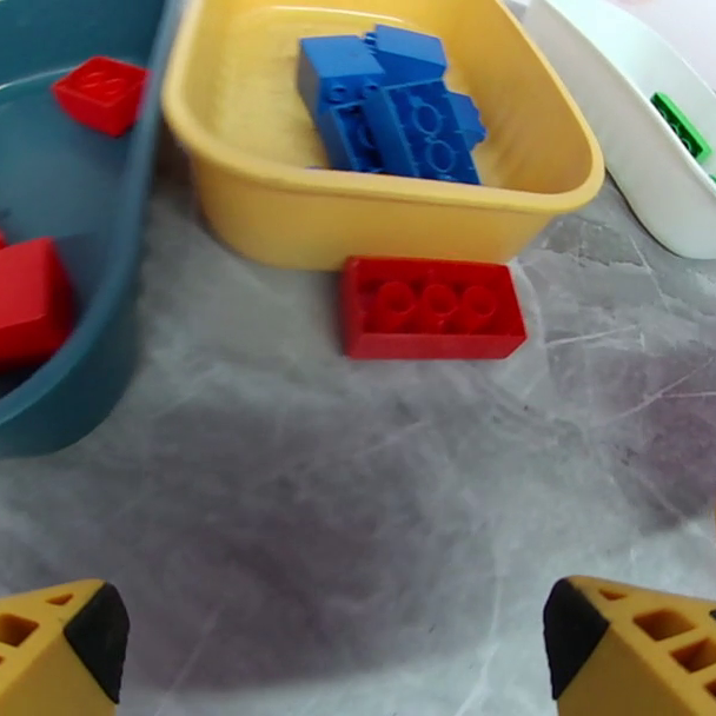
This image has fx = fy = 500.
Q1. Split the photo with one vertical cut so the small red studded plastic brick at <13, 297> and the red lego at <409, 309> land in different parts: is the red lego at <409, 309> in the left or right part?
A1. Right.

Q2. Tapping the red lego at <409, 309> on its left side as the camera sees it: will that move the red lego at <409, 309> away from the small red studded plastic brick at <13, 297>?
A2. Yes.

